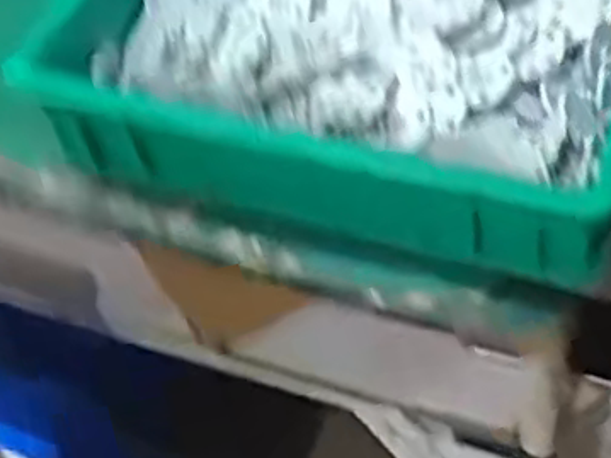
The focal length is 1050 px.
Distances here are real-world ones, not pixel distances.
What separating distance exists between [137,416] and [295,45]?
0.64 metres

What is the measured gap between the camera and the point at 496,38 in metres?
0.60

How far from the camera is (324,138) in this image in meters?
0.55

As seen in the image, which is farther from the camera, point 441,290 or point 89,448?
point 89,448

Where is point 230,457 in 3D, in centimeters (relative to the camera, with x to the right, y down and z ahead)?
(-8.1, 25.3, 121.0)

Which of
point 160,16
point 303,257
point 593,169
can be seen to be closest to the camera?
point 593,169

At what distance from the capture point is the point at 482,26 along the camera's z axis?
23.81 inches

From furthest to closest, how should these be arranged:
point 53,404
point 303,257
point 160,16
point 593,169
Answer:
point 53,404
point 160,16
point 303,257
point 593,169

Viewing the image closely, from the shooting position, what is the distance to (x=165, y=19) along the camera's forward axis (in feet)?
2.37

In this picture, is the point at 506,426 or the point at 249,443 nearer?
the point at 506,426

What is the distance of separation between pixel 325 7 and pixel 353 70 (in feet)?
0.23

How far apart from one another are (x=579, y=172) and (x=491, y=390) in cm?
27.2

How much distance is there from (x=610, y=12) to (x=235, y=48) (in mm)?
222

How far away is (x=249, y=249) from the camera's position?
2.010ft

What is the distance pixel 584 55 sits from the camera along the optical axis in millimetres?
579

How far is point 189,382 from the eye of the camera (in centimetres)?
117.1

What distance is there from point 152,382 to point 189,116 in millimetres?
649

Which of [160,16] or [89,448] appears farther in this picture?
[89,448]

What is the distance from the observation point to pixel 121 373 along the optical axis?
1153 millimetres

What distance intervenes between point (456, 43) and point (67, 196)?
0.856 feet

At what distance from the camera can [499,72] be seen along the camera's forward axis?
23.36 inches

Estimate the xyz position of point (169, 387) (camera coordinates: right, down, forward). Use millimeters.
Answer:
(-144, 169, 1167)

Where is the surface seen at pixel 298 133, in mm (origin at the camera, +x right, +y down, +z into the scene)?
(-3, -50, 550)
